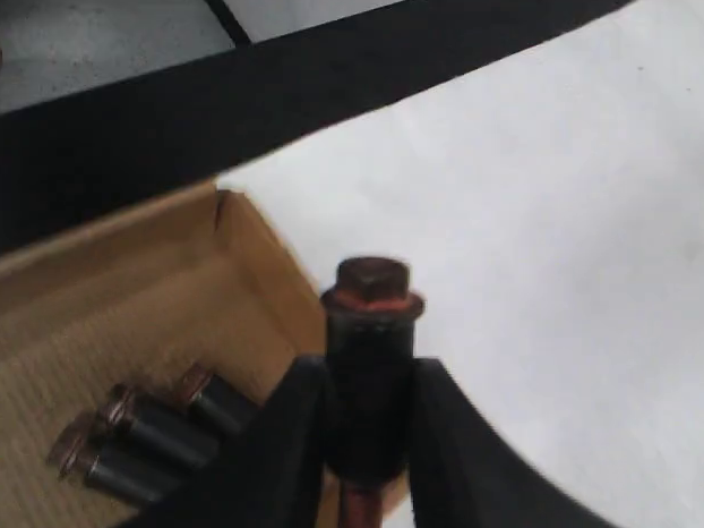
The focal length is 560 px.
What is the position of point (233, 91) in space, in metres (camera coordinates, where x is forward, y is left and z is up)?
(0.333, 0.071, 0.104)

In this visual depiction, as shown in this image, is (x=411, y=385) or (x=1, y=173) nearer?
(x=411, y=385)

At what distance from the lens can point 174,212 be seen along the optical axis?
250 millimetres

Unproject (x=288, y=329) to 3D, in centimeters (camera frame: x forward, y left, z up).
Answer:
(27.4, 3.1, -3.2)

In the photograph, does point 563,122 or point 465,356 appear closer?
point 465,356

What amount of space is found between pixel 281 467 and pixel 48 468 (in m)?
0.200

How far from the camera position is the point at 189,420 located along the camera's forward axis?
0.245 metres

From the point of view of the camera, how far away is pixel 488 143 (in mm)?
392

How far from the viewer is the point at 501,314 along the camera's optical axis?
34.2cm

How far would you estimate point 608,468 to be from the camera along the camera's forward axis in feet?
1.081

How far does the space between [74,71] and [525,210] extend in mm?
1031

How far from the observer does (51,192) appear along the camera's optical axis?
0.896 ft

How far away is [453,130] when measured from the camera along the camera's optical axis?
1.261ft

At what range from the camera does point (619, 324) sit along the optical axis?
0.373 m

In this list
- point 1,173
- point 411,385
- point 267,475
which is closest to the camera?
point 267,475

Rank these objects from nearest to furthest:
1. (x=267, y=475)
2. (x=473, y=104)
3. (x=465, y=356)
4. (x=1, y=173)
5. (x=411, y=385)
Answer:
(x=267, y=475)
(x=411, y=385)
(x=1, y=173)
(x=465, y=356)
(x=473, y=104)

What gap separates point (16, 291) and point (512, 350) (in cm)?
25.7

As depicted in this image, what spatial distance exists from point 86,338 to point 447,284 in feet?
0.639

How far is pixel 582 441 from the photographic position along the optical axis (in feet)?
1.082

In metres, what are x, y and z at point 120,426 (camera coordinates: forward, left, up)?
(0.231, 0.093, -0.065)

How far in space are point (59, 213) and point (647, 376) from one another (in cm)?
35.7

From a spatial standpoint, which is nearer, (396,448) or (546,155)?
(396,448)

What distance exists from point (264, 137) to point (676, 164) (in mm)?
343
